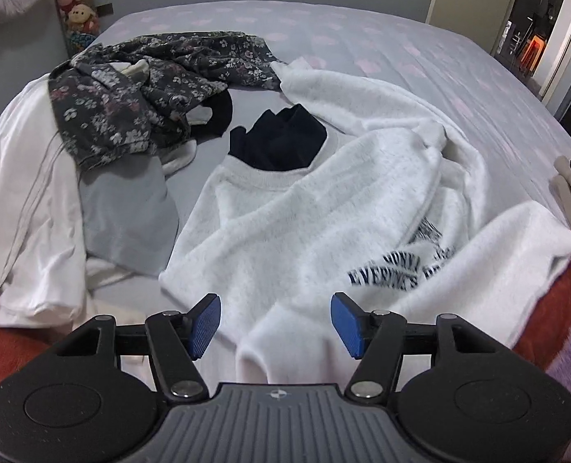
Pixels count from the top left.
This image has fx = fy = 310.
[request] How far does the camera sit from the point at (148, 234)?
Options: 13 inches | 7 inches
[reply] 13 inches
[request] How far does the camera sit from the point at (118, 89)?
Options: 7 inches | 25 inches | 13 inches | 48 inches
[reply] 13 inches
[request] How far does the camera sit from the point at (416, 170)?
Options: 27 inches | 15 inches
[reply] 15 inches
